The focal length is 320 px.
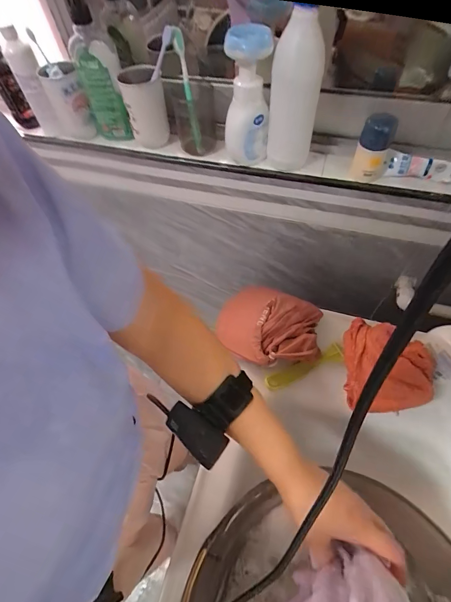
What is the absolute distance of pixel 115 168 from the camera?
720 mm

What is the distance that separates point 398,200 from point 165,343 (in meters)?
0.487

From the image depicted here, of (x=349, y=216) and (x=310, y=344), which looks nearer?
(x=310, y=344)

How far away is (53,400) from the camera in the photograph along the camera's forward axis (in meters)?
0.241

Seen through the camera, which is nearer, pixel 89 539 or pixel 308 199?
pixel 89 539

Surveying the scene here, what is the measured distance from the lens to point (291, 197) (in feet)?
2.115

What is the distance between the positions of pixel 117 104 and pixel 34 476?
620mm

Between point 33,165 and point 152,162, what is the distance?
494mm

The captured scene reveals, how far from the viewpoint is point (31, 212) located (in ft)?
0.658

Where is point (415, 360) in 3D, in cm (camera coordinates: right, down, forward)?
(27.4, 8.6, 46.3)

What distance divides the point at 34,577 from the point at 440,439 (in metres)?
0.559

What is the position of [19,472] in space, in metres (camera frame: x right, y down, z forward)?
(-0.140, 0.117, 0.218)

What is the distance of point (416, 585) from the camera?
1.471ft

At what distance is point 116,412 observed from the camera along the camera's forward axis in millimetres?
304

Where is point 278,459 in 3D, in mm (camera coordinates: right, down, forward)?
(56, 168, 340)

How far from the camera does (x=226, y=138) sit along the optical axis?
635 millimetres

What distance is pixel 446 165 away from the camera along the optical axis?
0.524 meters

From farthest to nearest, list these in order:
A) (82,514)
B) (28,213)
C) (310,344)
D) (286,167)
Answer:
(286,167) > (310,344) > (82,514) > (28,213)

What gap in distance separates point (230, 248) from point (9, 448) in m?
0.675

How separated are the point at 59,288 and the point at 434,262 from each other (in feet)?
2.390

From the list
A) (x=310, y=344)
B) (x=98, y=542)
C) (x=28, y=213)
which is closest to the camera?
(x=28, y=213)

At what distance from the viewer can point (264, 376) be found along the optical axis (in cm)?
53.5
